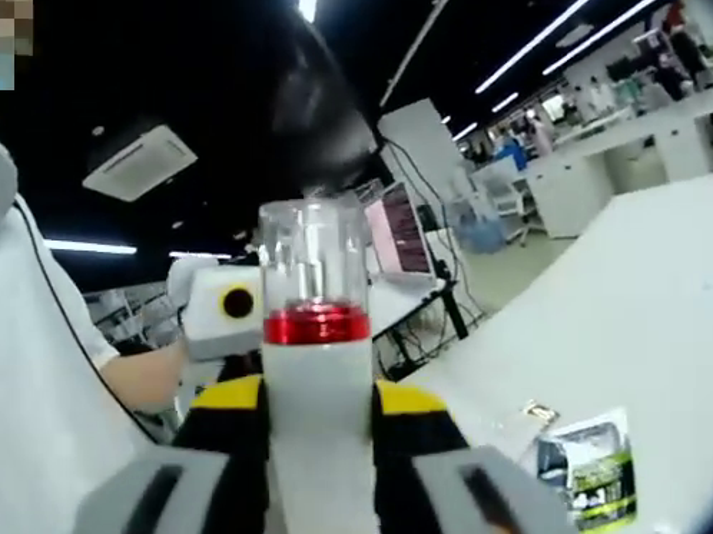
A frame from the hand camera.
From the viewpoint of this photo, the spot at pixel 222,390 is 0.092 meters away.
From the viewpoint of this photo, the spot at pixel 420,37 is 2.617 meters away.
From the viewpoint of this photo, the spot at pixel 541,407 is 0.323 meters away.
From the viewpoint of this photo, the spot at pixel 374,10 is 2.047 meters away.
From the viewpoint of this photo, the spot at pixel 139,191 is 2.483 meters away.
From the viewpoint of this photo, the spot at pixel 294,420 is 0.093 meters away.
